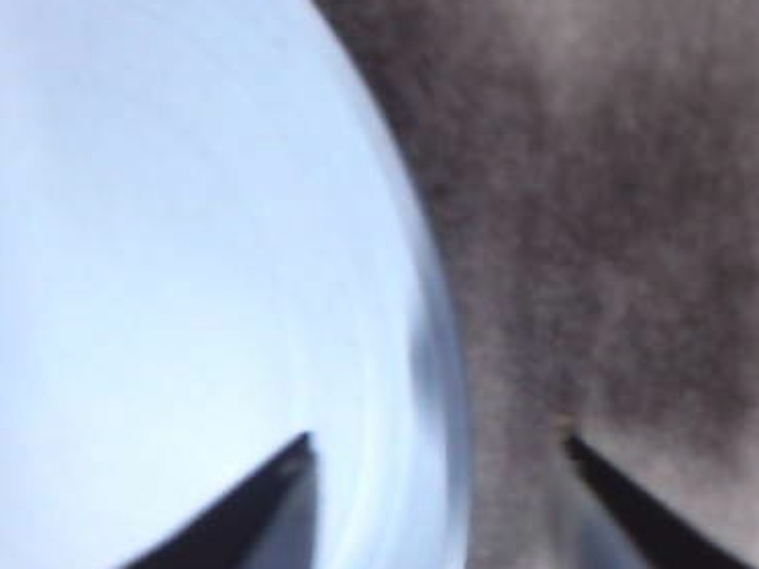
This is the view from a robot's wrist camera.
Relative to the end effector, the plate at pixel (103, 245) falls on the left.
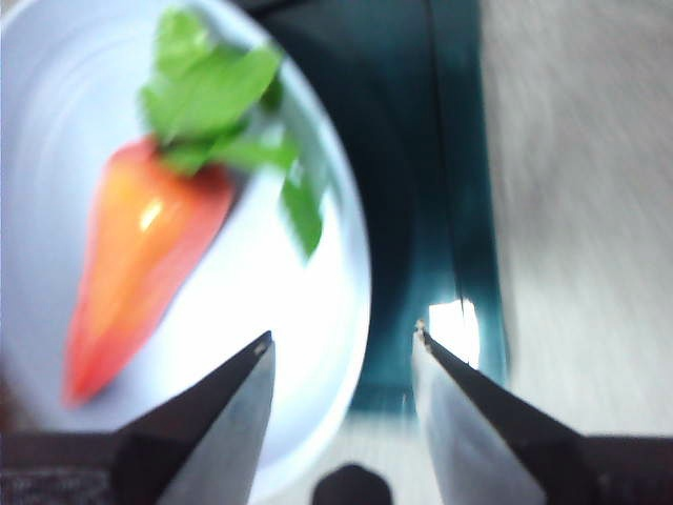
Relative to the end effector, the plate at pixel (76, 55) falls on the left.
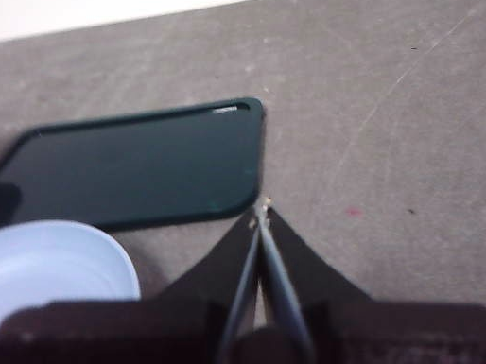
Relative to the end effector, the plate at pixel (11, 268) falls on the left.
